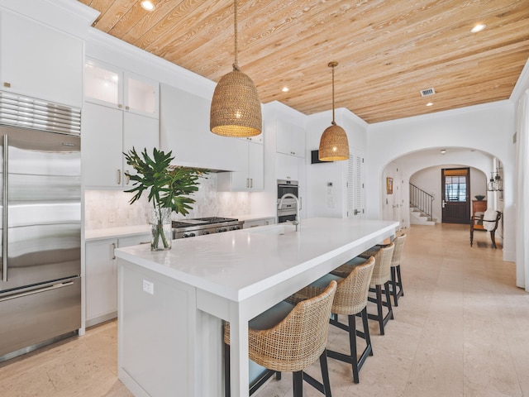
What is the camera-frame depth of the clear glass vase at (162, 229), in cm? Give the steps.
Edges: (161, 207), (161, 250)
Real size across the line of sight ≈ 27.4 cm
Size in the image = 250 − 207 = 43 px
Focal length ≈ 270 px
Distance = focal length × real size / size in the image = 270 × 27.4 / 43 = 172.0 cm
